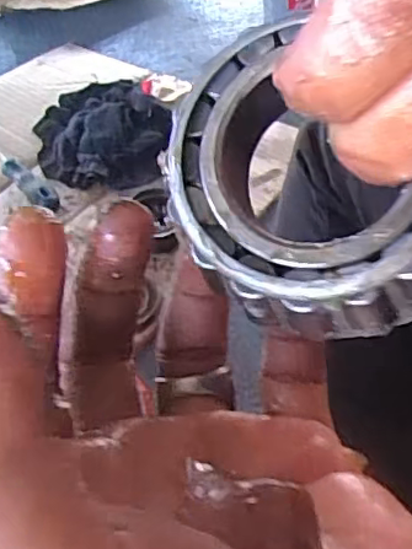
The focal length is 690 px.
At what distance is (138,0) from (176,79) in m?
0.220

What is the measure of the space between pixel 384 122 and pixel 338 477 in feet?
0.299

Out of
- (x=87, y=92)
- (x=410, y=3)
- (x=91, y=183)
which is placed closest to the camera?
(x=410, y=3)

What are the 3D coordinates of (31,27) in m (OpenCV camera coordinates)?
(-0.261, -0.367, 1.002)

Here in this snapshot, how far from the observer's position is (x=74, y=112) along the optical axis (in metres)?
0.857

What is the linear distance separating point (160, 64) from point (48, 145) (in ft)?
0.702

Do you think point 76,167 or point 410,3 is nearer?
point 410,3

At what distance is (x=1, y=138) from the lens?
0.865m

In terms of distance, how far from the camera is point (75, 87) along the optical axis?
0.913 m

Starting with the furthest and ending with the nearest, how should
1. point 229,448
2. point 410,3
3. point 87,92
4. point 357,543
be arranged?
1. point 87,92
2. point 229,448
3. point 357,543
4. point 410,3

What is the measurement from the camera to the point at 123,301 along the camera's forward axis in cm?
19.3

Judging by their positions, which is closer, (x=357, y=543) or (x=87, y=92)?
(x=357, y=543)

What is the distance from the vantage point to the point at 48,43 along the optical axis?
3.336 feet

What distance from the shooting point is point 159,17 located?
1.041 meters

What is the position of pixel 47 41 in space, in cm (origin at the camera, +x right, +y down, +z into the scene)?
(-24.0, -35.1, 101.4)

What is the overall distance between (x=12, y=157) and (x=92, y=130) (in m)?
0.099

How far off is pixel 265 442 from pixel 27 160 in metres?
0.710

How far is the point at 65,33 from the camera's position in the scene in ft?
3.340

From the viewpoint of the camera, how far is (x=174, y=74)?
3.057 ft

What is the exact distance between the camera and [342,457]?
0.583 feet

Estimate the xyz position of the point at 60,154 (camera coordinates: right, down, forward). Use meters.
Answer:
(-0.174, -0.145, 0.828)

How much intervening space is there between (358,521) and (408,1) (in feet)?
0.357

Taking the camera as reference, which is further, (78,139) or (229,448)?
(78,139)
